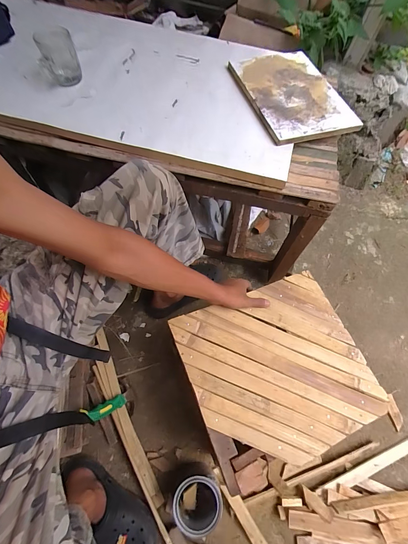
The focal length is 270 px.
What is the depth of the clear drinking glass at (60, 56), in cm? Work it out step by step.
Edges: (49, 28), (69, 87)
True size ≈ 14.2 cm
Apparent size = √((69 − 49)² + (87 − 28)²) = 62 px
Depth = focal length × true size ÷ apparent size = 270 × 14.2 ÷ 62 = 61.8 cm
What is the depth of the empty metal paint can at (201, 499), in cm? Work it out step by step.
Edges: (202, 464), (193, 541)
True size ≈ 19.0 cm
Apparent size = √((202 − 193)² + (541 − 464)²) = 78 px
Depth = focal length × true size ÷ apparent size = 270 × 19.0 ÷ 78 = 65.8 cm
